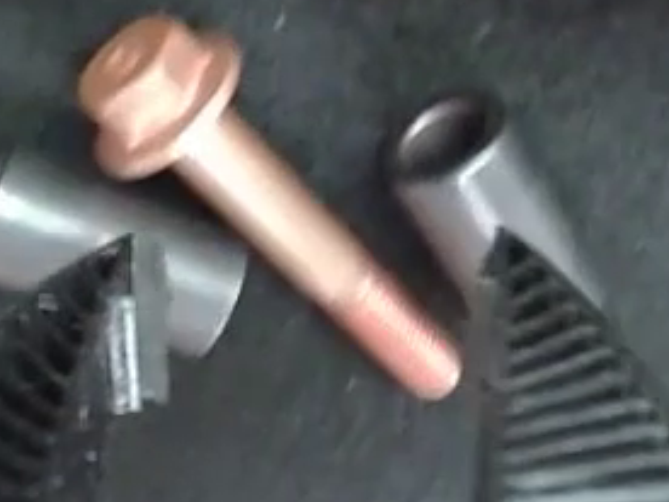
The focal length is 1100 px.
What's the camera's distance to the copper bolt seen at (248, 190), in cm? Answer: 13.0 cm
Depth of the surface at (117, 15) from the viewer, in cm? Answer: 12.3 cm
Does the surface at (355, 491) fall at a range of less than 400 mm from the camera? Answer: yes
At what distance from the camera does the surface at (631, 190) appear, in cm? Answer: 13.8 cm
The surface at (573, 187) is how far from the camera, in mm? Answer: 137 mm
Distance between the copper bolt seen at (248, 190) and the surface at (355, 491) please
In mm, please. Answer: 58 mm
